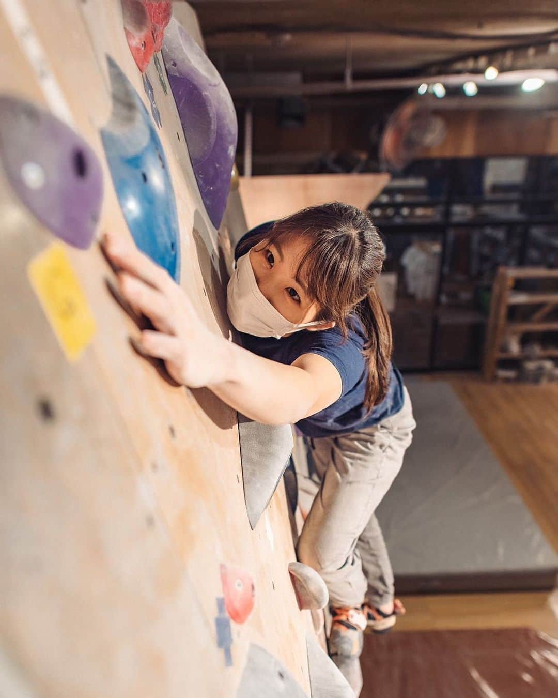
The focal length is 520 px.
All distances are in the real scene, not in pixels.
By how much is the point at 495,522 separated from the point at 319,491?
1.48 meters

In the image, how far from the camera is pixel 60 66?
15.8 inches

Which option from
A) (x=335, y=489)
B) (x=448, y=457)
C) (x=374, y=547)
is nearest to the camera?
(x=335, y=489)

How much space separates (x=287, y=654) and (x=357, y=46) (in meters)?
2.57

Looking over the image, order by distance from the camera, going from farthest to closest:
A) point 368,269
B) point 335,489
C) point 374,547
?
point 374,547 → point 335,489 → point 368,269

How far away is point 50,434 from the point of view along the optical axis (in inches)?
12.7

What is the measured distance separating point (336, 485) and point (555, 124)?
4.16 m

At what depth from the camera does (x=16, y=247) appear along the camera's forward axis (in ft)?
1.03

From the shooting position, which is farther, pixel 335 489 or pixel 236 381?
pixel 335 489

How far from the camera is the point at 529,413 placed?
3.74 meters

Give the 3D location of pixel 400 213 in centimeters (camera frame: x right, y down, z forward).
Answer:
(98, -108, 420)

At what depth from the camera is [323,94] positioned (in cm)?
393

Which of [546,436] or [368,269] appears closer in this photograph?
[368,269]

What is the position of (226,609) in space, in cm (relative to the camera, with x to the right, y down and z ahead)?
(-5, 26, 52)

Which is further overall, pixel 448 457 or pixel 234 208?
pixel 448 457

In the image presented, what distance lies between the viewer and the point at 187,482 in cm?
50

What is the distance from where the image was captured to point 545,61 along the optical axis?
291 cm

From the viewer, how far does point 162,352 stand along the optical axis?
45cm

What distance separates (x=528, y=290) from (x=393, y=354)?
1258 millimetres

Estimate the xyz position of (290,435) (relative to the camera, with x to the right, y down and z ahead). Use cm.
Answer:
(2, 13, 81)

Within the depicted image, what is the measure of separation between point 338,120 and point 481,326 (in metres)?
2.09

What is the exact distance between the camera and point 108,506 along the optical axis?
0.36 m

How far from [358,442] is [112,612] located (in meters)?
0.90
